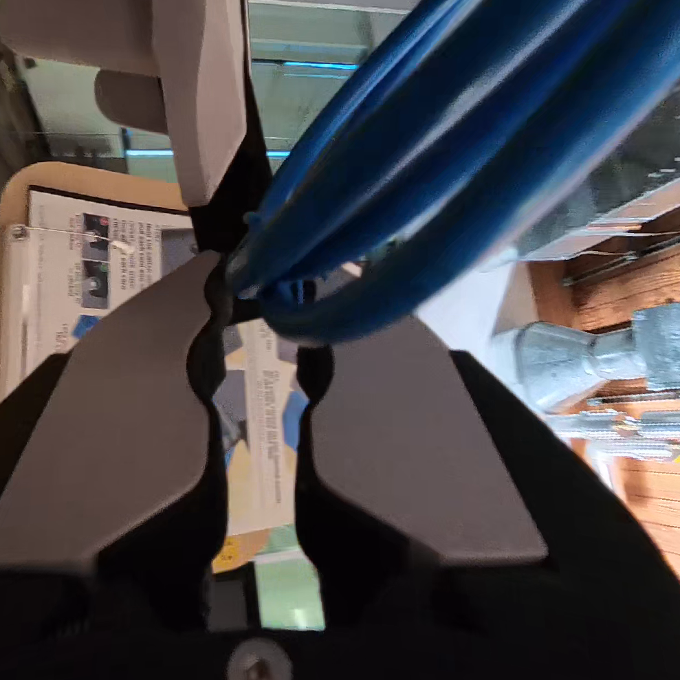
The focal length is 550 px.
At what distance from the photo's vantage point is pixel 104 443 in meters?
0.076

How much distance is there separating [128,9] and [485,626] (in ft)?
0.437

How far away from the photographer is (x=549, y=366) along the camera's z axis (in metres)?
2.822

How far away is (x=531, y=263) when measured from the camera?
3.515 meters

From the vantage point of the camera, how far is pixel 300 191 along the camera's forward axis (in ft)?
0.268

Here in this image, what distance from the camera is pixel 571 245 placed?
272.5 centimetres

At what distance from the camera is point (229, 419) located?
1.607 ft

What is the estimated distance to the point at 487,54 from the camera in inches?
2.36

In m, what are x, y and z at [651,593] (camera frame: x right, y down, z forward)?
(0.033, 0.027, 0.068)

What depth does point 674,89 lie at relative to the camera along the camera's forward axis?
1997 mm

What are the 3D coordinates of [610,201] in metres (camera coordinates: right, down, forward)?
(1.051, -0.562, 2.307)

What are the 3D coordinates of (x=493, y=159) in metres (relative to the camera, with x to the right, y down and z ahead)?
(0.016, -0.019, 0.060)

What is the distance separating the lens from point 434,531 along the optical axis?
0.071 meters
